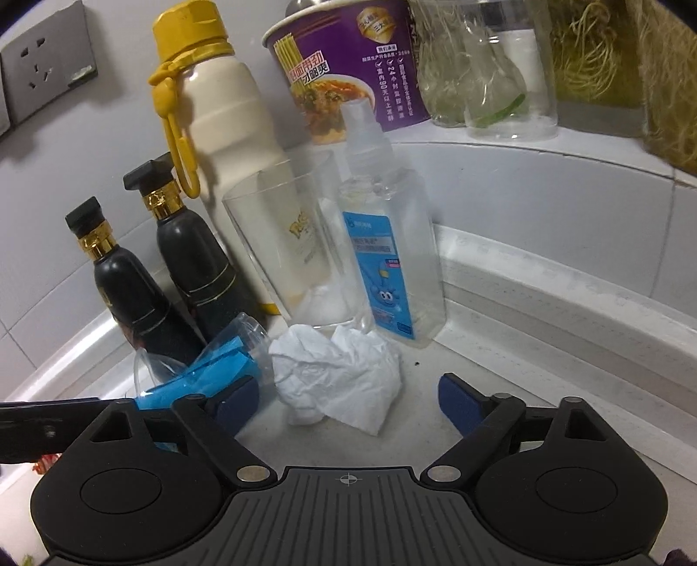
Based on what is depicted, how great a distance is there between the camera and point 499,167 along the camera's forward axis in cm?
12.7

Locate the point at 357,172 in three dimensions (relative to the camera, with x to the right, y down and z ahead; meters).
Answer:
(0.003, -0.061, 0.144)

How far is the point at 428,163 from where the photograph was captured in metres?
0.157

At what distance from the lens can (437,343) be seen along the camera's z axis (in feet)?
0.616

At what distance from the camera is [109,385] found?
230 millimetres

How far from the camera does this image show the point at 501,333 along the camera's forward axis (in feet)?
0.536

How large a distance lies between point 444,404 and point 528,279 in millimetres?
69

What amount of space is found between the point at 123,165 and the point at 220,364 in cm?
18.6

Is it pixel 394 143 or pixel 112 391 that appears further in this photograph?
pixel 112 391

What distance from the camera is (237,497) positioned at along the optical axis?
0.158 feet

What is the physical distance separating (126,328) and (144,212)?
9.9 centimetres

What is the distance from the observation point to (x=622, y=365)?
10.6 cm

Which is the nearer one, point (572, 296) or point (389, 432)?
point (572, 296)

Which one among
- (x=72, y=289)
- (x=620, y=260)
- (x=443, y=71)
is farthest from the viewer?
(x=72, y=289)

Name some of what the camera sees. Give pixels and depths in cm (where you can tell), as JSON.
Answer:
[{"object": "crumpled white tissue", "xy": [340, 378], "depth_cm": 15.3}, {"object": "purple noodle cup", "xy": [348, 65], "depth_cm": 17.3}, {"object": "wall socket", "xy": [43, 69]}, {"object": "blue-labelled spray bottle", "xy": [383, 261], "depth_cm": 16.3}]

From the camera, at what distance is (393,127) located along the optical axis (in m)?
0.205

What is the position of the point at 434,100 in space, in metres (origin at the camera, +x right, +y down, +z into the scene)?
(0.054, -0.130, 0.177)

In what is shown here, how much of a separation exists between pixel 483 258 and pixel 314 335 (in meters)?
0.095
